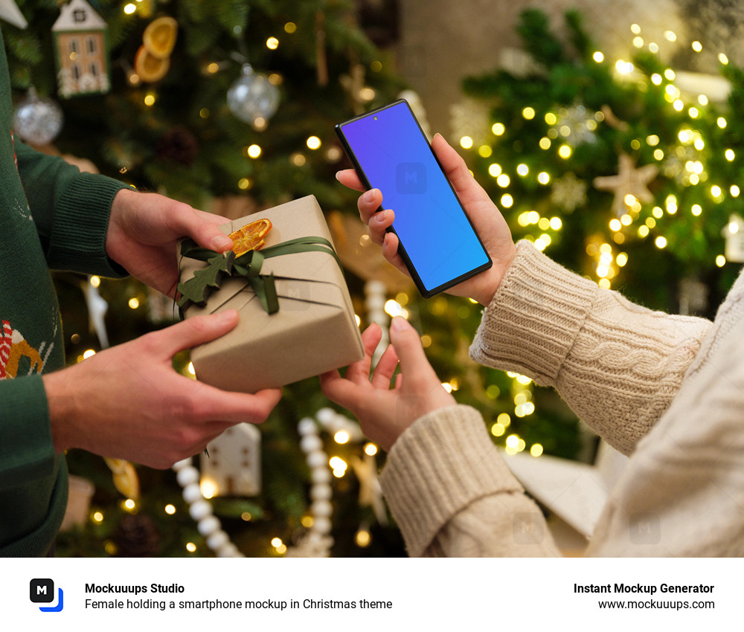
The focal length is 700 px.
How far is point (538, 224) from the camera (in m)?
0.814
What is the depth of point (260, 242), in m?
0.511
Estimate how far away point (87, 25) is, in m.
0.699
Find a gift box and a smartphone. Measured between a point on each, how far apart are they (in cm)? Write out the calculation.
Gift box: at (299, 302), depth ≈ 48.3 cm
Smartphone: at (414, 196), depth ≈ 56.8 cm
Gap across the image ≈ 12.2 cm
Depth gap = 56.8 − 48.3 = 8.5 cm
Straight-line distance = √(gap across the image² + depth gap²) = √(12.2² + 8.5²) = 14.9 cm
